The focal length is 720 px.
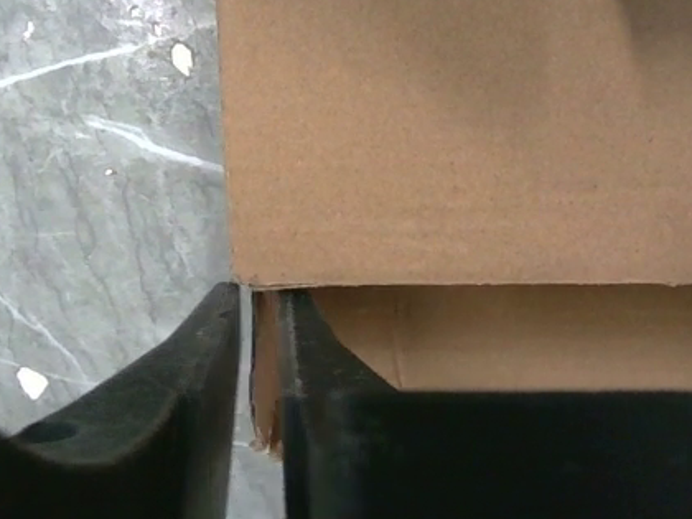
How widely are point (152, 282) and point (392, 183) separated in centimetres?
10.3

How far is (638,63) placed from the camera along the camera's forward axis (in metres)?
0.116

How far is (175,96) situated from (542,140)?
109 millimetres

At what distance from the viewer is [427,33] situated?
0.118 meters

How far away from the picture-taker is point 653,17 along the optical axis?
11.5 centimetres

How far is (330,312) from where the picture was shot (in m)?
0.179

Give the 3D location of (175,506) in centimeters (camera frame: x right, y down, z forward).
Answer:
(-1.7, 2.4, 7.0)

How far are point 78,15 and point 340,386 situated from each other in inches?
5.86

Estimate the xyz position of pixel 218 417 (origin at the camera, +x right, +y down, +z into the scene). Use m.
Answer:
(-0.020, 0.024, 0.109)

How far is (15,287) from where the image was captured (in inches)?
8.11

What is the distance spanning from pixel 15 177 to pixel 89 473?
181 millimetres

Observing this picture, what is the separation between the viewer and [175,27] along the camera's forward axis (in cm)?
18.7

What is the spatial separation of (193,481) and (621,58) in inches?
3.58

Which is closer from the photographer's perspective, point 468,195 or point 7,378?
point 468,195

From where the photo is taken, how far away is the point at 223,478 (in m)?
0.119

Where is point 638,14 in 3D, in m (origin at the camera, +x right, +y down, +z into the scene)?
(0.046, -0.039, 0.115)

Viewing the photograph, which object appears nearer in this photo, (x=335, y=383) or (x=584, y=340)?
(x=335, y=383)

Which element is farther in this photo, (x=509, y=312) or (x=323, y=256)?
(x=509, y=312)

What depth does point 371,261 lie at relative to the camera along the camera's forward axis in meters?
0.126

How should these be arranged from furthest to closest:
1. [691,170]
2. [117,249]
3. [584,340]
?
1. [117,249]
2. [584,340]
3. [691,170]

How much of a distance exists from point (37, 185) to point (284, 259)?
109 mm

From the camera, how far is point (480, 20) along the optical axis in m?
0.117

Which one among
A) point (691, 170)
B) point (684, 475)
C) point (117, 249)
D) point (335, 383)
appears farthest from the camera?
point (117, 249)
